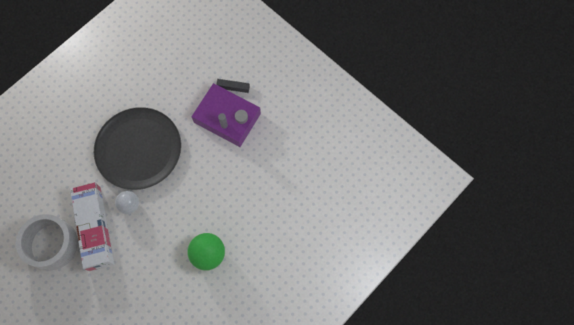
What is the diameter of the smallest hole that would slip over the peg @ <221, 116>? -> ~13 mm
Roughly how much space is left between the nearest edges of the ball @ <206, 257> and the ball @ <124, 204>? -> ~124 mm
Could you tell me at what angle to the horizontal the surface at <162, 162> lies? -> ~0°
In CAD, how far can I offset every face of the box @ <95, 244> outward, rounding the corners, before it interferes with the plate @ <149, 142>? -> ~17 mm
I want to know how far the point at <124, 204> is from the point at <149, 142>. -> ~140 mm
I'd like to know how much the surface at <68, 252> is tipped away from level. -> ~89°
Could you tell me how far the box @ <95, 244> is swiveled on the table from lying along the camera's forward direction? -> ~14°
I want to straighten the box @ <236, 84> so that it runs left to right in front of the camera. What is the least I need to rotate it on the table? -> ~9°
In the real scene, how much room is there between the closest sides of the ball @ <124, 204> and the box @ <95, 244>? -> ~26 mm
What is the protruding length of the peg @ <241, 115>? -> ~12 mm
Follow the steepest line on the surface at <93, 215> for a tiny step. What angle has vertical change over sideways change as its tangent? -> ~0°
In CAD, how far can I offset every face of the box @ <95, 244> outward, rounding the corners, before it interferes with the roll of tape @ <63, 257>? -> ~11 mm
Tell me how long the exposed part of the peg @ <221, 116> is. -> ~42 mm
